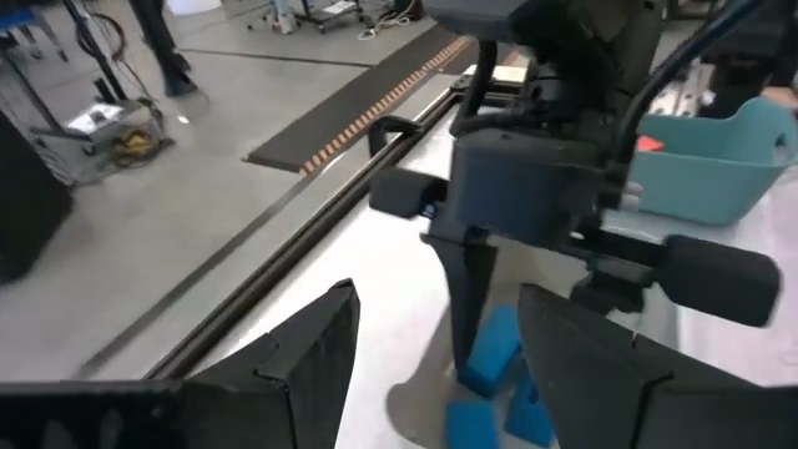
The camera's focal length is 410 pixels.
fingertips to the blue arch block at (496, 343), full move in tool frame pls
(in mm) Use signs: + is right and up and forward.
(+59, -126, +154)
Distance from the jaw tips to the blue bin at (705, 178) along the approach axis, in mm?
267
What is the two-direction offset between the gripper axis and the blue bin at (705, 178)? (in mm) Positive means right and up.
(+268, -27)
